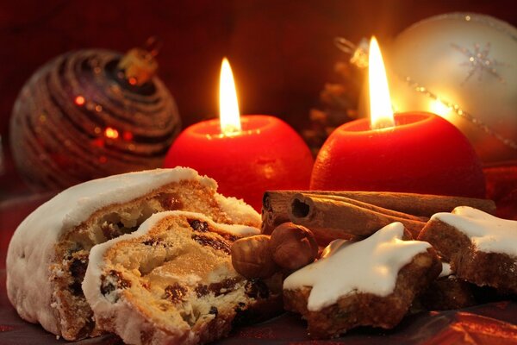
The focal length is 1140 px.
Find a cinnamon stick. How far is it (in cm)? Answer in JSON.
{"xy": [400, 201], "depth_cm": 41.2}
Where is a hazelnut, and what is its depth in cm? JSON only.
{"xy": [293, 246], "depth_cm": 37.7}
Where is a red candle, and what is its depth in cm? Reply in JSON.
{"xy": [398, 152], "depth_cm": 42.3}
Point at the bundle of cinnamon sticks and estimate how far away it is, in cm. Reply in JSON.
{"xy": [357, 211], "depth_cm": 38.8}
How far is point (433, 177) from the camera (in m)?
0.43
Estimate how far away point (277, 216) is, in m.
0.40
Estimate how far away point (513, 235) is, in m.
0.37
